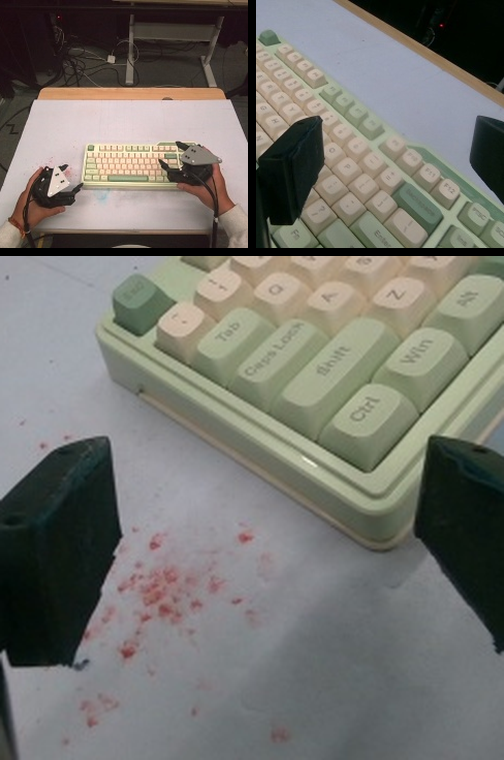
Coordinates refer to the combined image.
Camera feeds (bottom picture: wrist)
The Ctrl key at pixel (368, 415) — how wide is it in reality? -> about 2.3 centimetres
